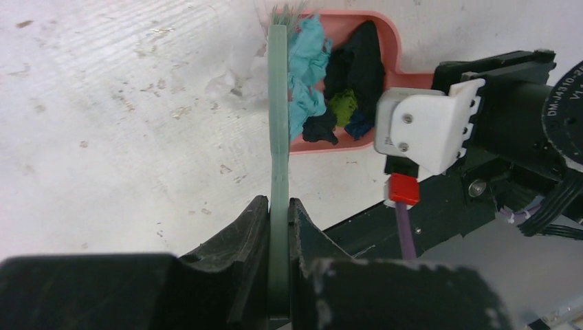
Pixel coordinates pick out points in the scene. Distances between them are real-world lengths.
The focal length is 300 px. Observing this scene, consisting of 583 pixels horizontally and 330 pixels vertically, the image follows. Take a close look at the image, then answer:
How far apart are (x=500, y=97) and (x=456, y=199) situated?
27.8 cm

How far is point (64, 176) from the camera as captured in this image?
305 millimetres

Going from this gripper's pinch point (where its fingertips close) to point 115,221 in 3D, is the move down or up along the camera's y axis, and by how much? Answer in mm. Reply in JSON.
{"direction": "down", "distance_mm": 44}

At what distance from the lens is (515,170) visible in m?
0.427

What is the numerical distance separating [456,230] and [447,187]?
9.1 cm

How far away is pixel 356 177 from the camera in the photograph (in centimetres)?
38.9

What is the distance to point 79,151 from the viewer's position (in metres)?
0.298

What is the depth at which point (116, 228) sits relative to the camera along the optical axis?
0.343m

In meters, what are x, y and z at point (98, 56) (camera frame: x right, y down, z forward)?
(-0.174, -0.102, 0.268)

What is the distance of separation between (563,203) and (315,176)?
23.7cm

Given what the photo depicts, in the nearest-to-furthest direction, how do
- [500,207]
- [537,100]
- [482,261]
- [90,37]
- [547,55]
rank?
[537,100] → [547,55] → [90,37] → [500,207] → [482,261]

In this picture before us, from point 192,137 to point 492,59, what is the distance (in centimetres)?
27.8

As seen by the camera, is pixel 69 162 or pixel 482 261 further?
pixel 482 261

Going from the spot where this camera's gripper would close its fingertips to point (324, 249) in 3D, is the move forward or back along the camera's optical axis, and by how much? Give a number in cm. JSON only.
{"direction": "back", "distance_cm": 6.8}

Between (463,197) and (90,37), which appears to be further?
(463,197)

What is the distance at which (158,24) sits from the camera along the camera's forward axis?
268 mm

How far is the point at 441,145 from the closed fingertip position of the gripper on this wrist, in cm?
10.9

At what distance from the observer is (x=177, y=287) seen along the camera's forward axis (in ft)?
0.117

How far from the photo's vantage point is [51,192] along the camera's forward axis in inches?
12.15

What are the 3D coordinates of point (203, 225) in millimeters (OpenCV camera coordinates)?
(-107, 70, 368)

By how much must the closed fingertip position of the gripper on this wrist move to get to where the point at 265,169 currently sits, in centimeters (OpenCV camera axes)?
(-2.4, -1.6, 20.5)

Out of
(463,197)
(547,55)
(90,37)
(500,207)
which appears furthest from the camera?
(500,207)

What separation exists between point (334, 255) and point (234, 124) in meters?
0.267

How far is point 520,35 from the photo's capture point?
35.7cm

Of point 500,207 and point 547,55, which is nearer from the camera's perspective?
point 547,55

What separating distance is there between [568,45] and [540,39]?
0.050 m

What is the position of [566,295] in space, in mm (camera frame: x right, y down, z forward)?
(604, 276, 642)
